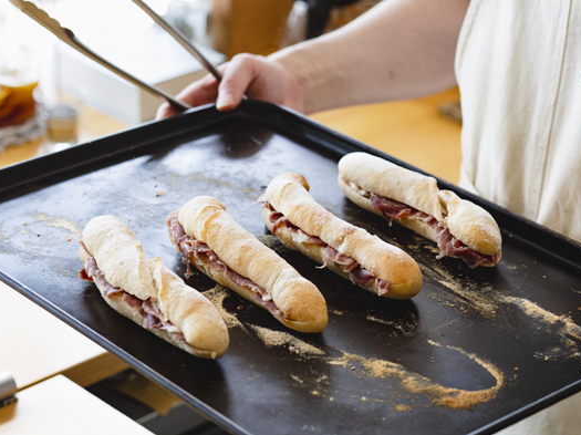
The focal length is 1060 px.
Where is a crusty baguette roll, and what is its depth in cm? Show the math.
Position in the image: (338, 239)
Opposite edges: (266, 193), (418, 291)
Span in pixels = sqrt((418 - 266)^2 + (291 - 193)^2) = 181 px
Actual span ≈ 17.0 cm
Depth = focal length * actual span / span in pixels = 1060 * 17.0 / 181 = 99.6 cm
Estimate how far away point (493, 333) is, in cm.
92.3
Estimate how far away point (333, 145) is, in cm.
117.6
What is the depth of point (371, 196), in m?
1.072
